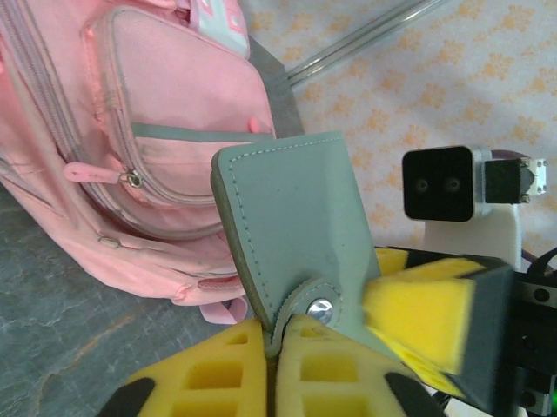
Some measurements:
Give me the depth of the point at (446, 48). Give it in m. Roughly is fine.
Roughly 0.71 metres.
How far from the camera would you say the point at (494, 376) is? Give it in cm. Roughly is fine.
Roughly 13 centimetres.
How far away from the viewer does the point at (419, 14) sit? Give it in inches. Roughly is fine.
Roughly 29 inches.
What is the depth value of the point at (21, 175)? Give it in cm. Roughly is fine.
Roughly 21 centimetres.
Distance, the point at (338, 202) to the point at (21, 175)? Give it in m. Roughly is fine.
Roughly 0.20 metres.
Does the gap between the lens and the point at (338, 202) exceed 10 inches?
No.
